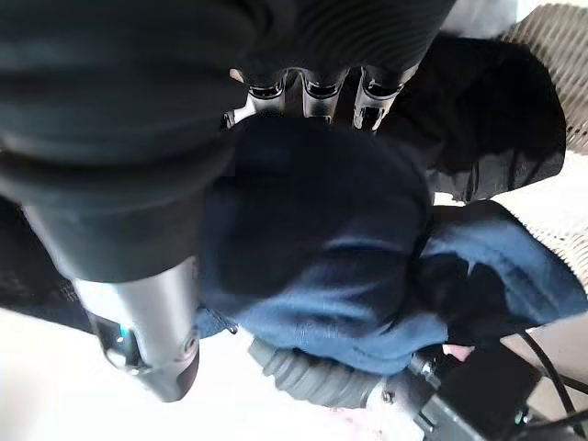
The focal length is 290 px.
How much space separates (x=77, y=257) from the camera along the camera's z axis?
6.0 cm

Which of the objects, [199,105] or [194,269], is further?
[194,269]

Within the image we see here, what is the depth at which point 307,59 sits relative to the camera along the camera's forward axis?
0.231 ft

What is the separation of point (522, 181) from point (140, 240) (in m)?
0.33

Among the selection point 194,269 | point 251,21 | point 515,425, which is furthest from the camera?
point 515,425

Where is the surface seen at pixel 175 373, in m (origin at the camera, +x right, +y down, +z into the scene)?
(-0.035, 0.046, 0.097)

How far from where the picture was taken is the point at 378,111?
13.8 centimetres

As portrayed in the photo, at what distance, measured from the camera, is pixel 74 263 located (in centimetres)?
6.1

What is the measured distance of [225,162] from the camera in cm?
6.4

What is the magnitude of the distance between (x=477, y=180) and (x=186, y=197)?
0.948 ft

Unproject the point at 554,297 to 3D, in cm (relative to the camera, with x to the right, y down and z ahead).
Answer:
(11.0, 2.5, 11.6)

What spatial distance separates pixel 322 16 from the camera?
6.0 centimetres

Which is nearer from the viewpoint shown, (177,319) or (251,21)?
(251,21)

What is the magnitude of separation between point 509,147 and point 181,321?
30.1 centimetres

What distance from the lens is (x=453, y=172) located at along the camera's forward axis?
261mm

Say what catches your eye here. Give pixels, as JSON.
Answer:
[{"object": "cloth", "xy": [322, 239]}]

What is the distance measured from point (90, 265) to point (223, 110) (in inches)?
1.68

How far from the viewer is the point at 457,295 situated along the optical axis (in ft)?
0.38
